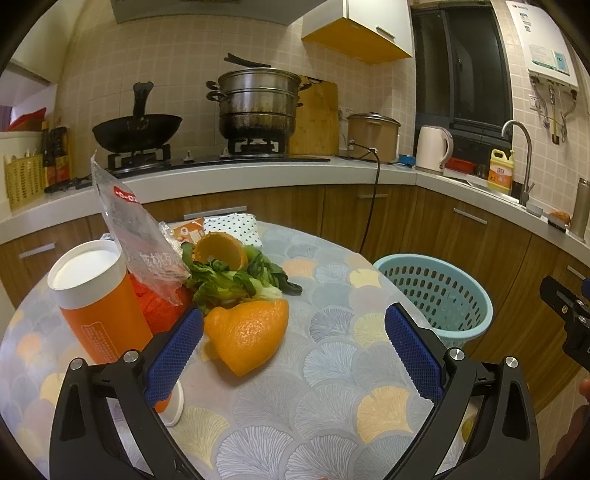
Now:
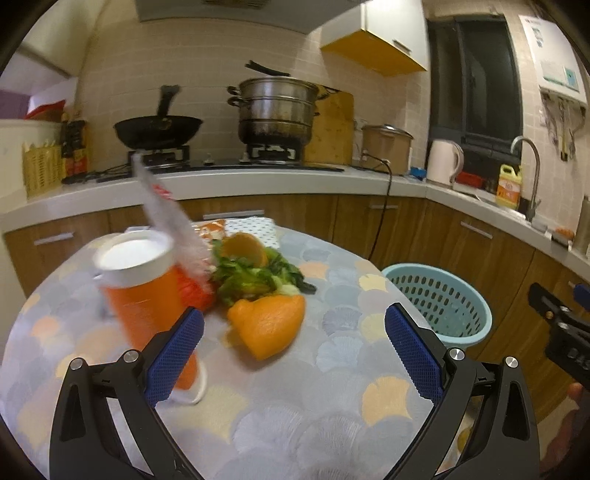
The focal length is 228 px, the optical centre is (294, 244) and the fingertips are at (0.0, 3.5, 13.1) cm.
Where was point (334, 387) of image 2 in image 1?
[324, 401]
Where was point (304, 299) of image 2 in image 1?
[287, 303]
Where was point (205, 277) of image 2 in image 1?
[177, 284]
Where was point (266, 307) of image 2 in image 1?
[244, 314]
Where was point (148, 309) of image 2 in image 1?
[102, 332]
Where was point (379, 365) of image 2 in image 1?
[375, 373]
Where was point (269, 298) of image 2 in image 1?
[248, 304]
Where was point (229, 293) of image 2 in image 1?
[204, 300]
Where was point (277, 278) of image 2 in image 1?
[257, 281]
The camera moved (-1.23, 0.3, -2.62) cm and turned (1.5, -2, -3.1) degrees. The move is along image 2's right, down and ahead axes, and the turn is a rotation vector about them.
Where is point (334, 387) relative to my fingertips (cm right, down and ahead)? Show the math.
In image 1: (324, 401)
Lens distortion: too large to triangulate
Depth by eye ≈ 16.4 cm
Right of the camera ≈ 3.3 cm
Down from the camera ≈ 12.1 cm
From the fingertips = (right, down, depth) − fingertips = (3.3, 12.1, 16.4) − (0.0, 3.5, 13.1) = (3.3, 8.6, 3.3) cm
Between the fingers? no
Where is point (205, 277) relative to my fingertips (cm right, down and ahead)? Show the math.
In image 1: (177, 284)
Lens distortion: too large to triangulate
Depth by eye ≈ 20.3 cm
Right of the camera ≈ -8.5 cm
Down from the camera ≈ 3.1 cm
From the fingertips = (right, down, depth) − fingertips = (-8.5, 3.1, 20.3) − (0.0, 3.5, 13.1) = (-8.5, -0.4, 7.2) cm
Between the fingers? no
